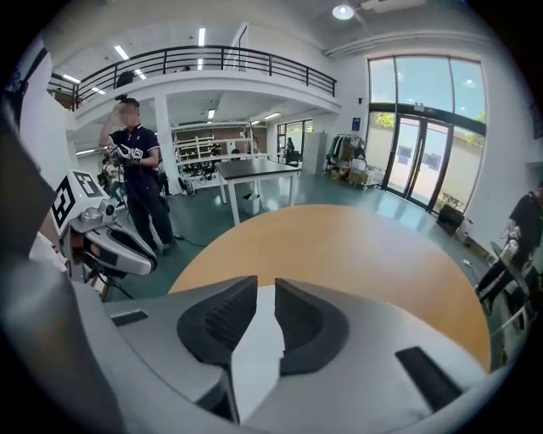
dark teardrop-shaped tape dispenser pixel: can't see any dark teardrop-shaped tape dispenser
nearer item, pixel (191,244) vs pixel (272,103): pixel (191,244)
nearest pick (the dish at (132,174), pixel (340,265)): no dish in this image
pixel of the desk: (254,169)
